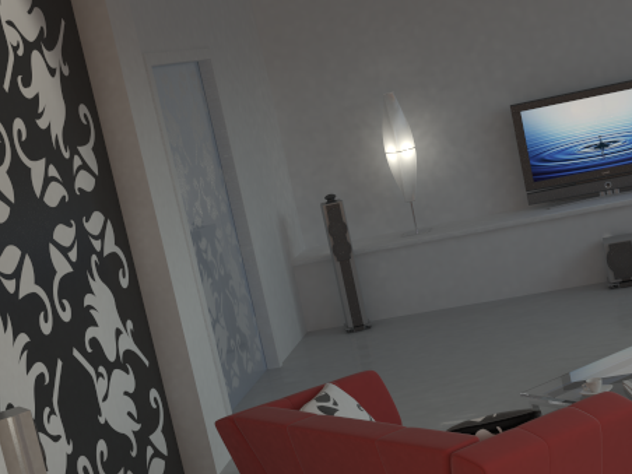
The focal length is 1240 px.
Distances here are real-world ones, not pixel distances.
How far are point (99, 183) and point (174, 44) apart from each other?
209cm

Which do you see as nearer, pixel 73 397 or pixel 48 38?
pixel 73 397

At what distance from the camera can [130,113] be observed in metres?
7.05

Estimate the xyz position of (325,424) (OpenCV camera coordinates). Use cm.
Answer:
(4, 80, 527)

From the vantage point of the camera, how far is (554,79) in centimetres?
1078

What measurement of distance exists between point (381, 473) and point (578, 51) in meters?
6.57

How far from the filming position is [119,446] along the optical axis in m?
6.51

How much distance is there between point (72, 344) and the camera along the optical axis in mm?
6168

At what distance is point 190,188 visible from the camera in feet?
28.8

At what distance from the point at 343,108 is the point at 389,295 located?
69.0 inches

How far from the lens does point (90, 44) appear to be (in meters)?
7.03

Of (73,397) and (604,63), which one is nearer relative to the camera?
(73,397)

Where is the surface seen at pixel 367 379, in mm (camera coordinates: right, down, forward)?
(255, 715, 6204)

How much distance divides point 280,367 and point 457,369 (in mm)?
1763

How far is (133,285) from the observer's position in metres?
7.13

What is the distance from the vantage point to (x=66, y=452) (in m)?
5.88

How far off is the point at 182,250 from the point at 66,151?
1.18 metres

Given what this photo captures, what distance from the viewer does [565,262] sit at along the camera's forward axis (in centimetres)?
1042

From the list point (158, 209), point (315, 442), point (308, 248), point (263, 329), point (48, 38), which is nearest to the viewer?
point (315, 442)

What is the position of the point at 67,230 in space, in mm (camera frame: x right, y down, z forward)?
(-1285, -36, 6380)

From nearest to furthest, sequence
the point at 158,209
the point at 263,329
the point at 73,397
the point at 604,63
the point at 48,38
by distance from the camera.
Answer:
the point at 73,397, the point at 48,38, the point at 158,209, the point at 263,329, the point at 604,63

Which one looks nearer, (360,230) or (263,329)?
(263,329)

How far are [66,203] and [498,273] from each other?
5022 mm
